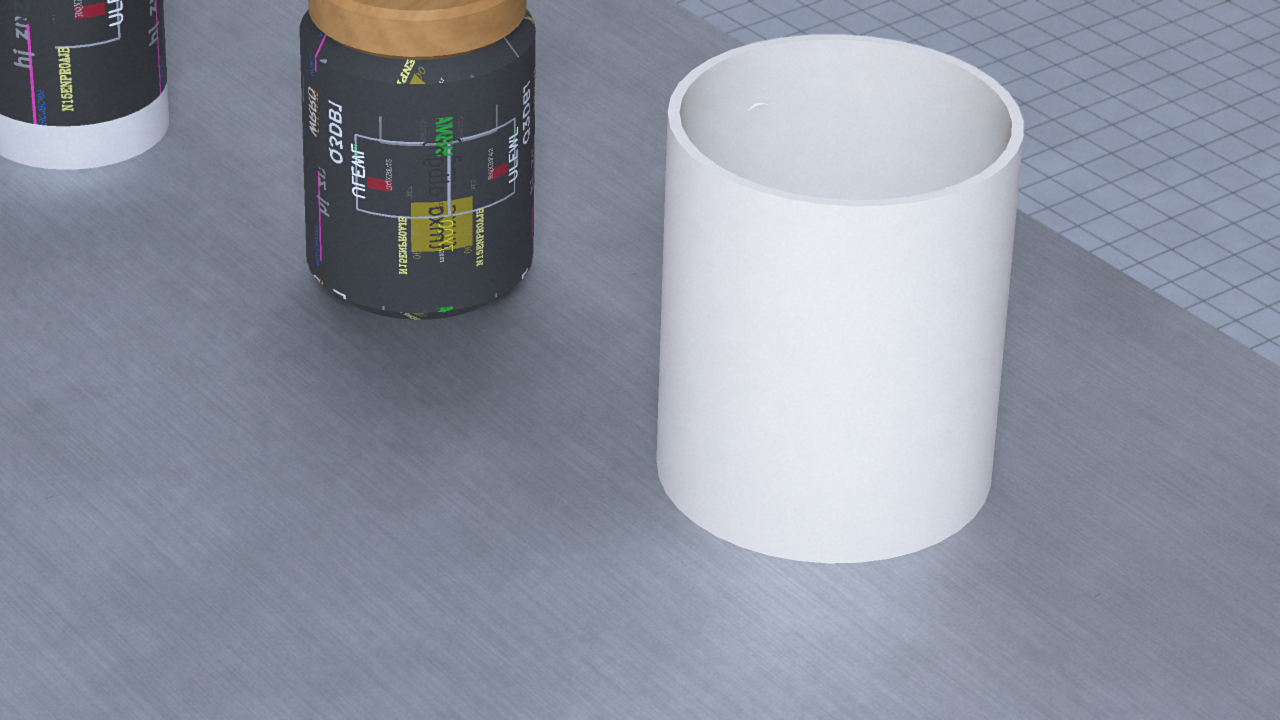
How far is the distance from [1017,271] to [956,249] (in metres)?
0.17

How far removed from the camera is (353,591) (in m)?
0.92

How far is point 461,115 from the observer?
3.253ft

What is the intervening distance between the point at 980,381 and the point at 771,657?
0.09 meters

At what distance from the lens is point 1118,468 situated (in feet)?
3.20

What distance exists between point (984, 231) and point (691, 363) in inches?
3.31

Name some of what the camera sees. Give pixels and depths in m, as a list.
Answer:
- mug (835, 302): 0.893 m

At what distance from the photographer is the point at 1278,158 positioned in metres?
2.43

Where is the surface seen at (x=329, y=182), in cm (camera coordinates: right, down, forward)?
(-8.7, -5.0, 101.1)

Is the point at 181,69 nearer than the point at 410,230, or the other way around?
the point at 410,230

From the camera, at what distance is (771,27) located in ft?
8.44

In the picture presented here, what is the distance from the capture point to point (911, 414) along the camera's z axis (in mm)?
916

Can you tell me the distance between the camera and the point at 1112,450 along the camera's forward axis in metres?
0.98

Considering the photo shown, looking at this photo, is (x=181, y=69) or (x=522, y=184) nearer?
(x=522, y=184)

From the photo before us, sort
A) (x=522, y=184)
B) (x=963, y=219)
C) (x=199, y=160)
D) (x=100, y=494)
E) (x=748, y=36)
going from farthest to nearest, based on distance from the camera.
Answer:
1. (x=748, y=36)
2. (x=199, y=160)
3. (x=522, y=184)
4. (x=100, y=494)
5. (x=963, y=219)

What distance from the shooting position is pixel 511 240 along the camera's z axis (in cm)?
102.6

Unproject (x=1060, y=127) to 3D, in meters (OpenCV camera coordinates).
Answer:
(0.286, -0.158, 2.459)

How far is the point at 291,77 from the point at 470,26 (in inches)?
7.16
